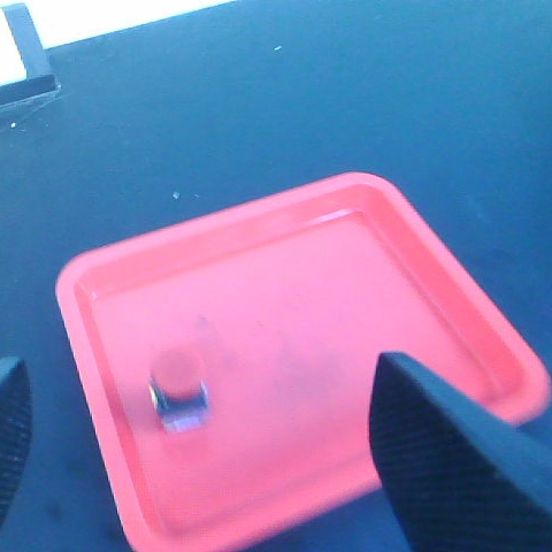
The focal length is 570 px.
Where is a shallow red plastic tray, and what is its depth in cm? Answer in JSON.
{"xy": [288, 288], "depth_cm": 51.4}
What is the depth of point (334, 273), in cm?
52.4
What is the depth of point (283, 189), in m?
0.592
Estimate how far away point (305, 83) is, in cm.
69.9
